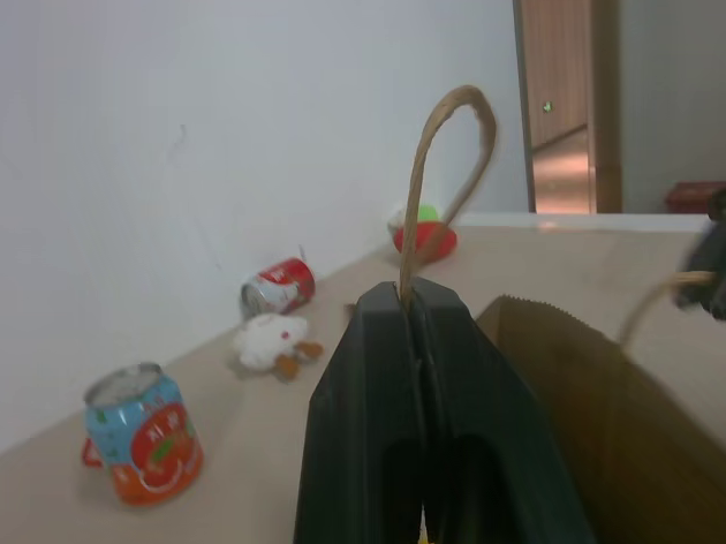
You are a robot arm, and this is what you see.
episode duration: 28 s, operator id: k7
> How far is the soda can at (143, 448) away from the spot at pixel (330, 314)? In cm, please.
Approx. 31.6 cm
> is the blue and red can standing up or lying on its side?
standing upright
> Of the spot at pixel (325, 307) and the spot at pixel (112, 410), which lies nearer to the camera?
The spot at pixel (112, 410)
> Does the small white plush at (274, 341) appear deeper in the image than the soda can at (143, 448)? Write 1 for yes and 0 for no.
1
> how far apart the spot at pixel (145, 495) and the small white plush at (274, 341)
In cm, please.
Approx. 19.2 cm
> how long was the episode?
the episode lasted 28 s.
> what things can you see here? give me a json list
["blue and red can", "red and silver can", "white plush toy", "brown paper bag with handles", "red and green items", "dark gripper", "table", "wall"]
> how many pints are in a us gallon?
8 pints
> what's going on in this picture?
a dark gripper is by a brown paper bag with twisted handles on a pale table, with a couple of cans and a white plush toy near the wall.
